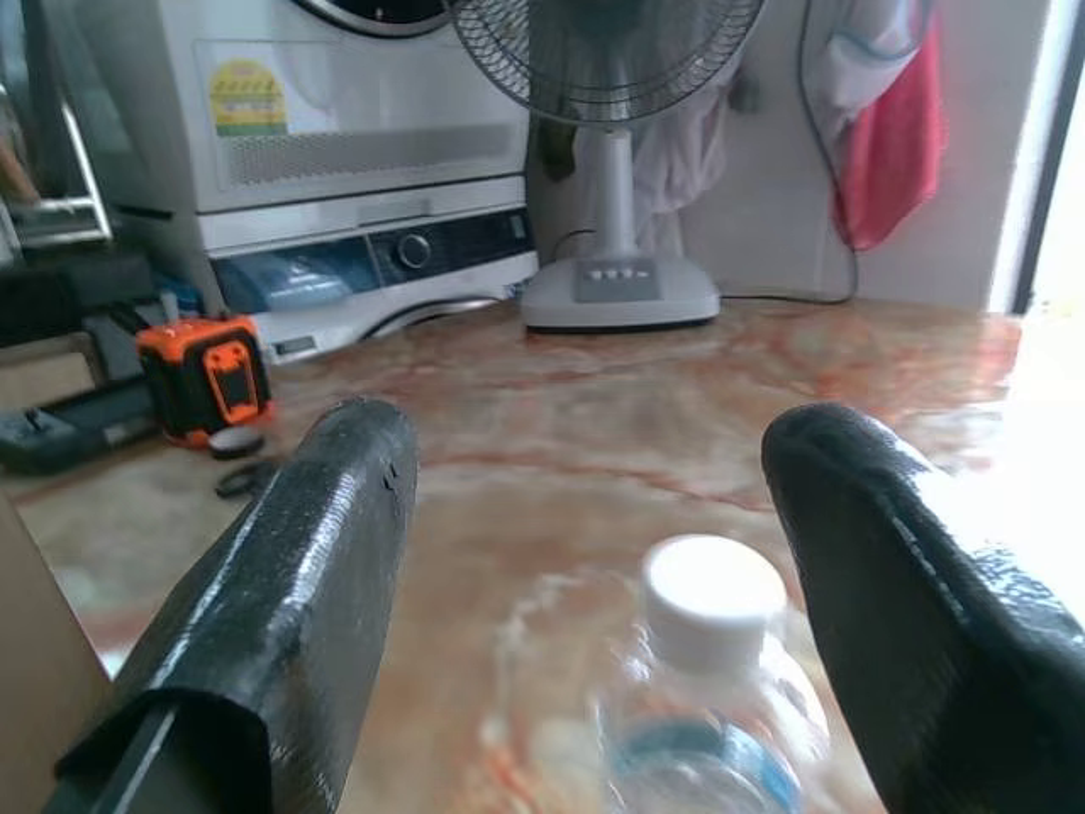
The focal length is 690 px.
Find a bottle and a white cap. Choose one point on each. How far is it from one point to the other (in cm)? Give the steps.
Bottle: at (709, 716), depth ≈ 15.3 cm
White cap: at (714, 594), depth ≈ 14.7 cm
Gap in the image plane ≈ 2.9 cm
Depth gap = 15.3 - 14.7 = 0.6 cm
Distance = √(gap in the image plane² + depth gap²) = √(2.9² + 0.6²) = 3.0 cm
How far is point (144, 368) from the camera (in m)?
0.55
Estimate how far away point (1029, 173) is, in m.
0.81
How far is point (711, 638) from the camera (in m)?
0.15
